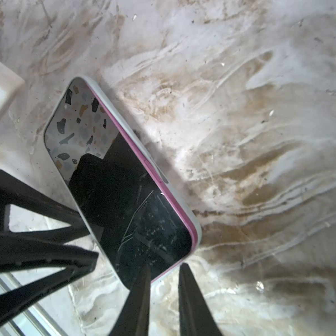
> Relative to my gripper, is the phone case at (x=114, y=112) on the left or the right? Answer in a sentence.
In this image, the phone case at (x=114, y=112) sits on the gripper's left.
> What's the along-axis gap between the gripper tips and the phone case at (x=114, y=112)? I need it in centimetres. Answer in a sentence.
In the gripper's forward direction, the gap from the tips to the phone case at (x=114, y=112) measures 7.8 centimetres.
